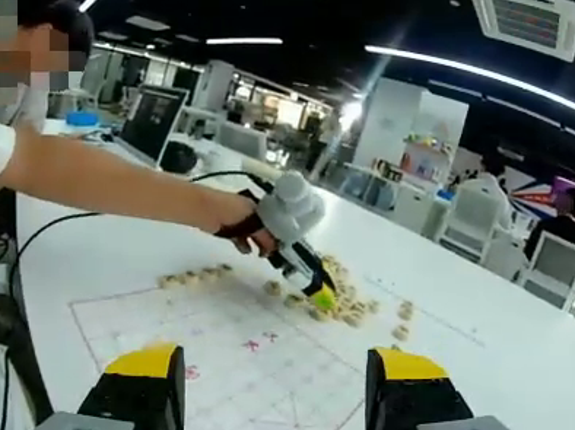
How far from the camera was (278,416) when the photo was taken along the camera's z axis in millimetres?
247

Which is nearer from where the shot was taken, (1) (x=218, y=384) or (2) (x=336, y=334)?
(1) (x=218, y=384)

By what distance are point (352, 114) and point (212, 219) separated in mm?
4793

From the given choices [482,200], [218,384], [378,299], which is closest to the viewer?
[218,384]

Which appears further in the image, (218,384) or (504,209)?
(504,209)

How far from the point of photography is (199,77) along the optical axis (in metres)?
4.905

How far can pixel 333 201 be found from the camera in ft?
4.096

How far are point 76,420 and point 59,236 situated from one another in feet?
1.516

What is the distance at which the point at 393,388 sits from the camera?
8.0 centimetres

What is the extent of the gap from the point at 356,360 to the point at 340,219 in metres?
0.681

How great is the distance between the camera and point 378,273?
0.661 m

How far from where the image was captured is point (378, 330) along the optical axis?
44.1 cm

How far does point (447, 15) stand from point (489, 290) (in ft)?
10.370

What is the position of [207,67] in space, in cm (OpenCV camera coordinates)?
(-140.5, -264.2, 490.2)

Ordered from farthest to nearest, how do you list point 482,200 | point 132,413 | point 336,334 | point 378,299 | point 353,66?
point 353,66, point 482,200, point 378,299, point 336,334, point 132,413

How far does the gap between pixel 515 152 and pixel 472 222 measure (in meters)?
3.308

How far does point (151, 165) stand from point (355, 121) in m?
4.428

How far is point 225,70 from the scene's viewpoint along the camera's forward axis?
490.7 cm

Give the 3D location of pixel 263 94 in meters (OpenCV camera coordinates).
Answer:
(-0.401, -2.077, 4.955)

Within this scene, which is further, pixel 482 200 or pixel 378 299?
pixel 482 200

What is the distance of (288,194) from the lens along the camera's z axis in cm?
37.1

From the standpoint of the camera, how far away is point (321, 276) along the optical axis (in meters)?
0.432

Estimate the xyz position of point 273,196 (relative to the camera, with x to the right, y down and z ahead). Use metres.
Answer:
(-0.017, -0.024, 0.386)
